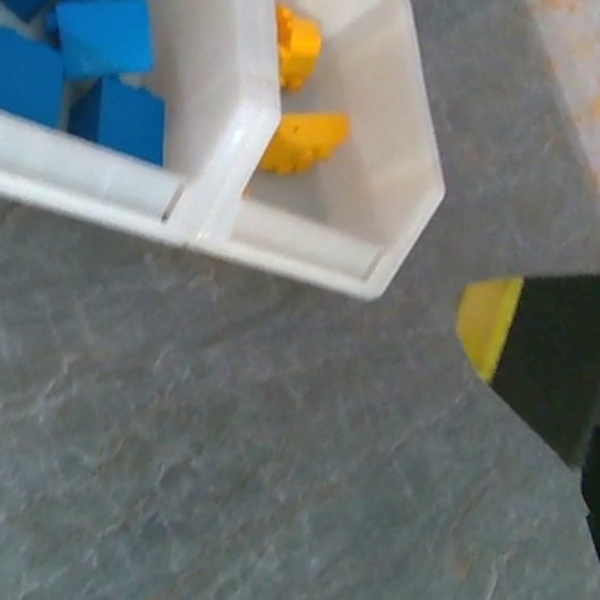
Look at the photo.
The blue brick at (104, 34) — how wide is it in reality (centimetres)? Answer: About 3.9 cm, judging by the image.
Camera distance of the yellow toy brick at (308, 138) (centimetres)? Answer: It's 37.1 cm away.
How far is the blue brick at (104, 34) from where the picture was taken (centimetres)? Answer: Close to 29.7 cm.
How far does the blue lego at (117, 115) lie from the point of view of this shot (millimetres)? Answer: Roughly 295 mm from the viewpoint.
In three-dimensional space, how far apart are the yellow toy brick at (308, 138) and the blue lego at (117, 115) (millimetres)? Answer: Estimated: 117 mm.
